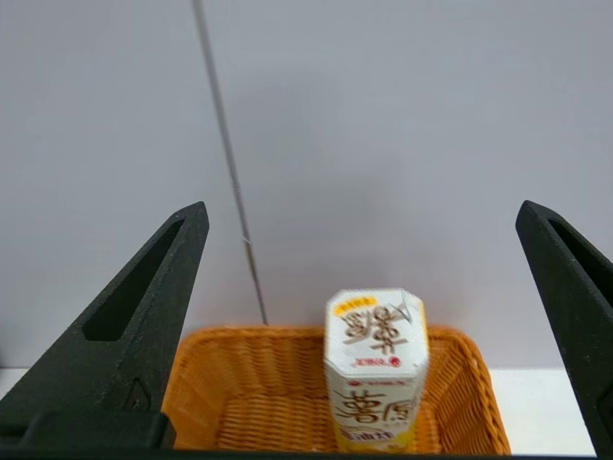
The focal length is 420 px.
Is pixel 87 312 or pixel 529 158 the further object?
pixel 529 158

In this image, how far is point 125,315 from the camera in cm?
8.6

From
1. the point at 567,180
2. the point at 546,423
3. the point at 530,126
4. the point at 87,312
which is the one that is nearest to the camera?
the point at 87,312

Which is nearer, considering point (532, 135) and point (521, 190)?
point (532, 135)

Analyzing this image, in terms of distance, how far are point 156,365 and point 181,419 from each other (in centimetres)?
33.3

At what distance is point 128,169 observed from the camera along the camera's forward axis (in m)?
0.322

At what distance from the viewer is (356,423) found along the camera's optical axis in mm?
283

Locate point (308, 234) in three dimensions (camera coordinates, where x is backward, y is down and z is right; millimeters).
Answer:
(-355, 4, 2)

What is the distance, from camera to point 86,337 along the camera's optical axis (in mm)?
78

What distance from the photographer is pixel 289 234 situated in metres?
0.355

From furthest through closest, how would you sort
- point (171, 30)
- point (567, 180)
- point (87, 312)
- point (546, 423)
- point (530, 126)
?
point (546, 423), point (567, 180), point (530, 126), point (171, 30), point (87, 312)

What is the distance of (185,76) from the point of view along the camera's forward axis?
27.4cm

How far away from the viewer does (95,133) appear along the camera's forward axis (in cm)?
30.4

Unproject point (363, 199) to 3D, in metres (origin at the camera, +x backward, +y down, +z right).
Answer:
(-0.330, -0.025, 0.045)

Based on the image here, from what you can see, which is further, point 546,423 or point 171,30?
point 546,423

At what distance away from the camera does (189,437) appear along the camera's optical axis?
14.96 inches

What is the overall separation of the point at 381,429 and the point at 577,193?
0.237 m

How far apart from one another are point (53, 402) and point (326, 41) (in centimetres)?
24.4

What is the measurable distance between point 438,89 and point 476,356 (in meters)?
0.255

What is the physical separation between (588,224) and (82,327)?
0.385 m

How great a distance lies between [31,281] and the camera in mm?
408

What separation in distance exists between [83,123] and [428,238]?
0.281 meters

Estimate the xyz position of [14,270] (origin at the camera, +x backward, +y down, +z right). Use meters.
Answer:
(-0.398, 0.038, -0.274)
